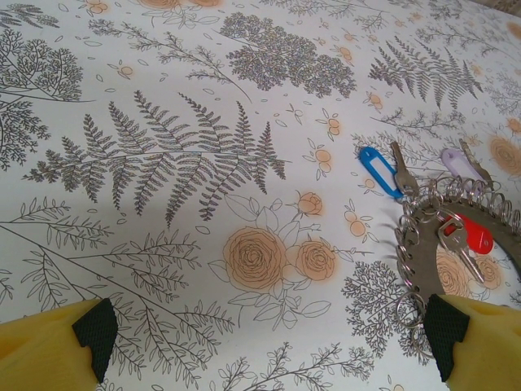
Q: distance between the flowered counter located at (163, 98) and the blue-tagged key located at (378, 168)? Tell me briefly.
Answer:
Just about 17.4cm.
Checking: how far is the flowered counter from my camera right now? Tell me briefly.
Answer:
It's about 22.5cm away.
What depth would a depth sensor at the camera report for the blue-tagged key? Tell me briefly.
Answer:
25.7cm or so.
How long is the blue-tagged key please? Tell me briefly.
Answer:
Estimated 5.0cm.
